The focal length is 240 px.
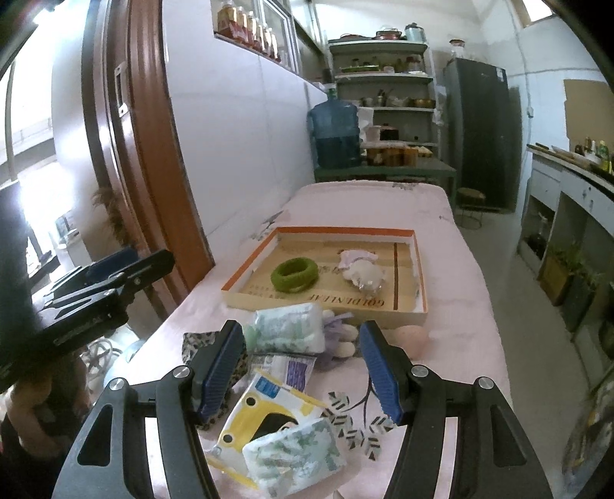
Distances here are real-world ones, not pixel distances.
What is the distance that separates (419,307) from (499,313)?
994 millimetres

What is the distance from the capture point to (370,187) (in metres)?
0.781

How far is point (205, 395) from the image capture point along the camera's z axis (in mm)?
67

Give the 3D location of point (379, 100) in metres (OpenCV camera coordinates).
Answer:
(0.731, -1.552, 1.797)

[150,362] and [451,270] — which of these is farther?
[451,270]

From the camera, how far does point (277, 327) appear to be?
0.251 meters

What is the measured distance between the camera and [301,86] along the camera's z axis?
1006mm

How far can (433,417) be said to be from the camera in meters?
0.052

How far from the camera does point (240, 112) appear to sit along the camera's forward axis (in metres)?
0.536

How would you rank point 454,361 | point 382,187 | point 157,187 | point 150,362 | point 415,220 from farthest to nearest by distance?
point 382,187, point 415,220, point 157,187, point 150,362, point 454,361

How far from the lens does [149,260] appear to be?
0.140m

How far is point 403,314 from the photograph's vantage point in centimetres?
26.4

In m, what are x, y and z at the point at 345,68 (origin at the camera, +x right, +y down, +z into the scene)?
(0.404, -1.828, 1.652)

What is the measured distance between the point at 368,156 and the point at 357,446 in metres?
1.339

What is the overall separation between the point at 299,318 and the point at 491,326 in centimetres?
27.0

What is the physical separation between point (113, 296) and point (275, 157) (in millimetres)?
785

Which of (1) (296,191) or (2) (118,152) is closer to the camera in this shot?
(2) (118,152)
